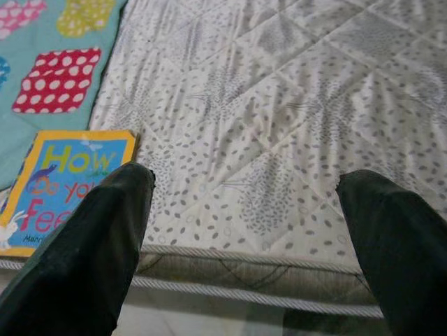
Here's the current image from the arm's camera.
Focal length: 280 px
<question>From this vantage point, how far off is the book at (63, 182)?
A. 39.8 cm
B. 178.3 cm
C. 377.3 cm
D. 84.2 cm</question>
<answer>A.</answer>
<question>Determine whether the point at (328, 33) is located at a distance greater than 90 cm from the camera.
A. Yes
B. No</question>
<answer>B.</answer>
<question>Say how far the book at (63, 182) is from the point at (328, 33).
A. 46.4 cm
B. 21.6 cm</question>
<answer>A.</answer>
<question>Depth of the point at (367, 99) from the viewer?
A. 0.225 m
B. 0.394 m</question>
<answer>B.</answer>
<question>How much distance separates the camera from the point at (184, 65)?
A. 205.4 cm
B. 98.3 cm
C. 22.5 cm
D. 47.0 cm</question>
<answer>D.</answer>
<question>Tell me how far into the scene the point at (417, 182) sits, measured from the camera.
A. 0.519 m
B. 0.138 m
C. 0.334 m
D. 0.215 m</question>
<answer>C.</answer>
